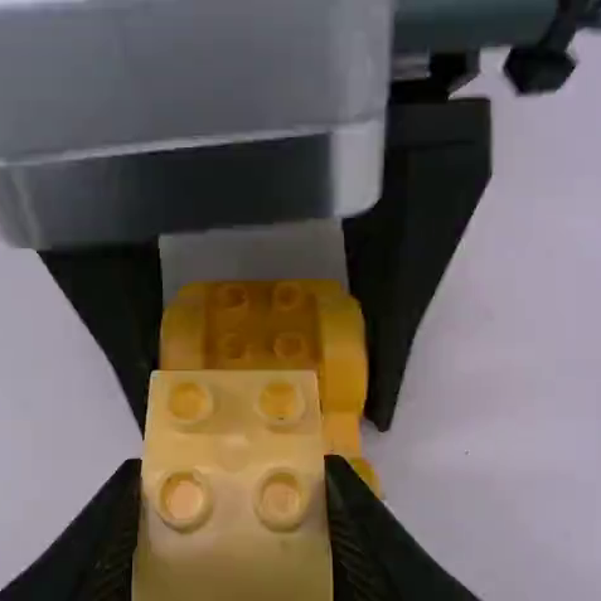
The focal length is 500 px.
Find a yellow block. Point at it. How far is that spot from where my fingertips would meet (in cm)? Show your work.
Where the fingertips would meet: at (238, 485), depth ≈ 9.5 cm
Yellow block: at (234, 524), depth ≈ 8.1 cm
Ahead = object depth - fingertip depth = 8.1 - 9.5 = -1.4 cm
Right of the fingertips ≈ -0.1 cm
Down from the fingertips ≈ 0.1 cm
Distance = √(ahead² + right² + down²) = √((-1.4)² + (-0.1)² + 0.1²) = 1.4 cm
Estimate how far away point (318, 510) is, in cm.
8.1
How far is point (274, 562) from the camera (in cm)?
7.9
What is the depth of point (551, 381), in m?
0.158
